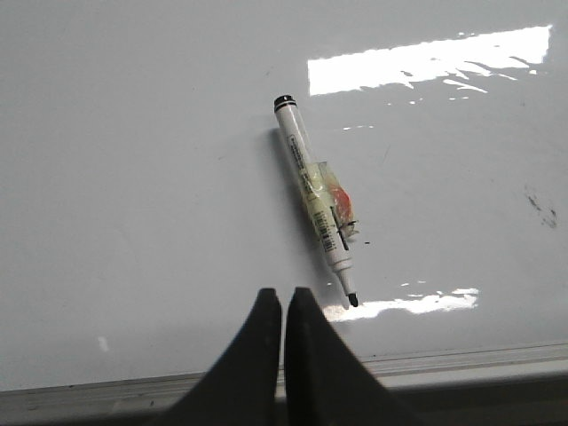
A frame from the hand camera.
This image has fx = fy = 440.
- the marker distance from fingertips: 14.7 centimeters
